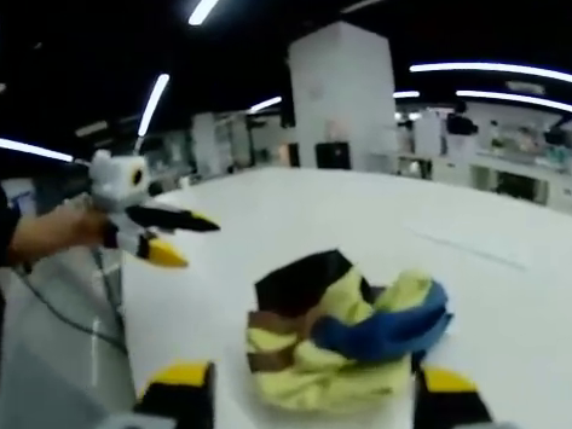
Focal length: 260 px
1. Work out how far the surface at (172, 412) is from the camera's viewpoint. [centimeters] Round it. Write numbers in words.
Six centimetres
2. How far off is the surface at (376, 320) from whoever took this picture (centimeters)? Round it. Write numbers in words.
Eighteen centimetres
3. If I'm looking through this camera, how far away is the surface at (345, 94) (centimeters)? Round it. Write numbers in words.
Two hundred ninety centimetres
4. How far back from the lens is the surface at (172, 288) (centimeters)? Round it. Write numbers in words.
Forty-three centimetres
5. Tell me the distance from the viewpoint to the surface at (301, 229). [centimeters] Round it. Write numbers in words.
Sixty-two centimetres
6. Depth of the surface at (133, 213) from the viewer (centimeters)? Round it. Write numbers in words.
Thirty-one centimetres
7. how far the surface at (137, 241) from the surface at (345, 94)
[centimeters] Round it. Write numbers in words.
Three hundred seventeen centimetres
